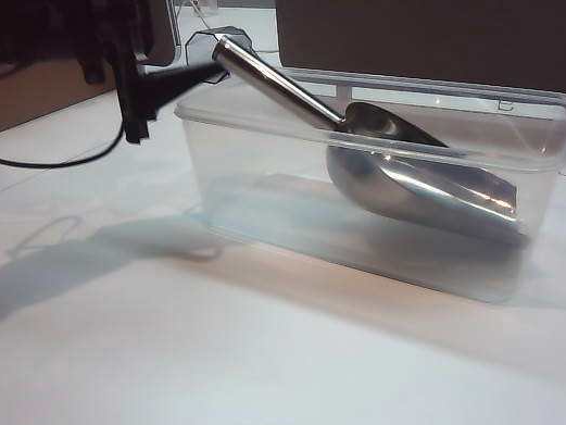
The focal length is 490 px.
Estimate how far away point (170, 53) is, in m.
0.803
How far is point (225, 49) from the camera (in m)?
0.345
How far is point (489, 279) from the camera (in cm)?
35.0
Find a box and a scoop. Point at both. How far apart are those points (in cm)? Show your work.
Box: pixel (266, 187), depth ~ 38.7 cm
Scoop: pixel (464, 200), depth ~ 31.9 cm
Gap across the image ~ 13.3 cm
Depth gap = 38.7 - 31.9 = 6.8 cm
Total distance = sqrt(gap across the image**2 + depth gap**2) = sqrt(13.3**2 + 6.8**2) = 14.9 cm
